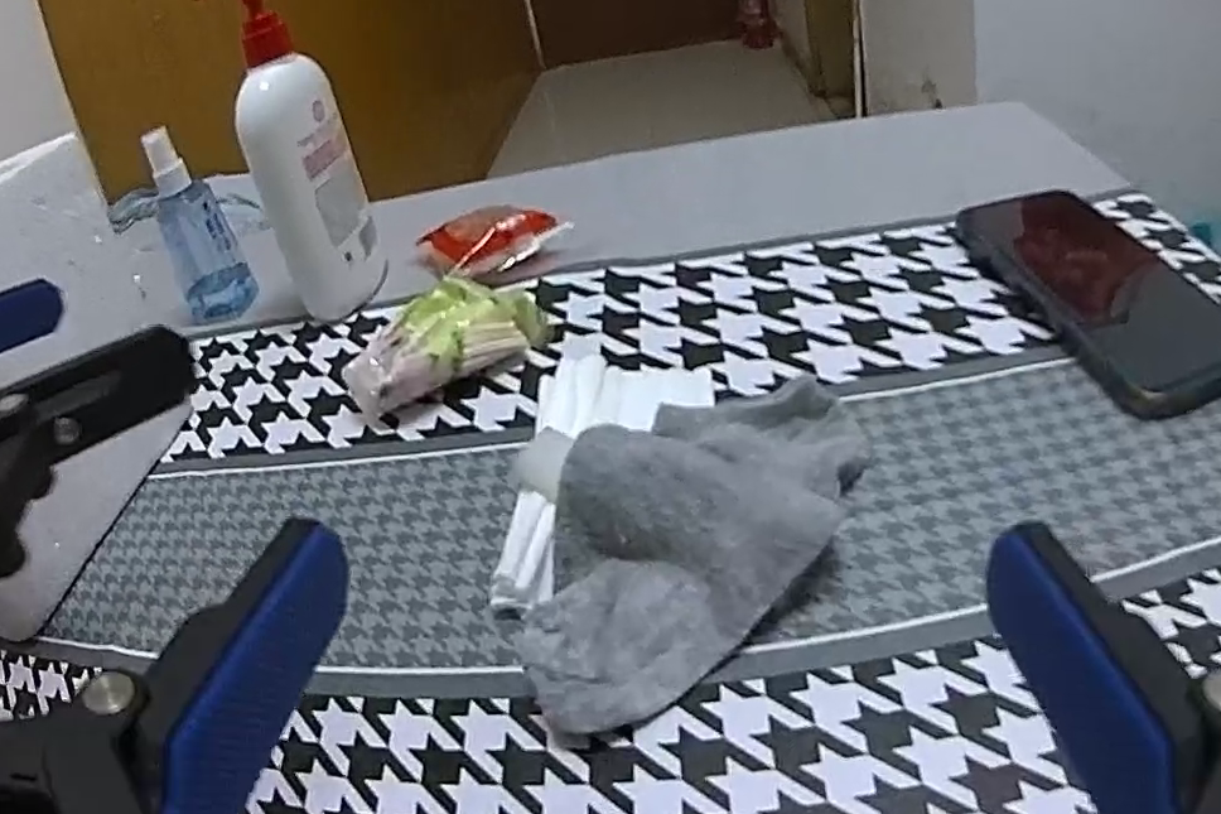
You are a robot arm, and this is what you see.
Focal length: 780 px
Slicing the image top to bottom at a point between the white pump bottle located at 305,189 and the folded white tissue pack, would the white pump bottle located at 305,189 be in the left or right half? left
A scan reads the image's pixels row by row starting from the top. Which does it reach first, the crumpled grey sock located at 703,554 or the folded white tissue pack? the folded white tissue pack
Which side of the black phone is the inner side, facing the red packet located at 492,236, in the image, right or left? left
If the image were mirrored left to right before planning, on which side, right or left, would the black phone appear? left
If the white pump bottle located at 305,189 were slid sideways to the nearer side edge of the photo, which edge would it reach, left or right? left
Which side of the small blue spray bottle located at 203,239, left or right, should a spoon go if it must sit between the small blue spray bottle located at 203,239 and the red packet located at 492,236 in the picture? right
